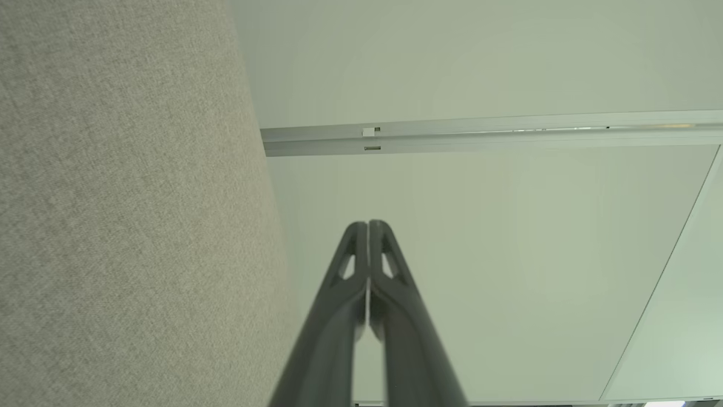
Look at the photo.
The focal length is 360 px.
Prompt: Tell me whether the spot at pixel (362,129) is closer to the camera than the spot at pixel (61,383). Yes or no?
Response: no

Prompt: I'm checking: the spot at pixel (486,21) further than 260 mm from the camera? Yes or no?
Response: yes

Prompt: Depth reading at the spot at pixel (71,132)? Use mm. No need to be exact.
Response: From where the picture was taken, the spot at pixel (71,132) is about 162 mm away.

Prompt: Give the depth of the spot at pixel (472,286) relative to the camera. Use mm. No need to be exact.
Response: In this image, the depth of the spot at pixel (472,286) is roughly 912 mm.

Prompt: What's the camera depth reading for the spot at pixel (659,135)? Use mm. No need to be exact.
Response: Along the camera's viewing axis, the spot at pixel (659,135) is 675 mm out.

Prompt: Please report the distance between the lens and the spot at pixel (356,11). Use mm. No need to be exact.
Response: The camera's distance to the spot at pixel (356,11) comes out to 635 mm.

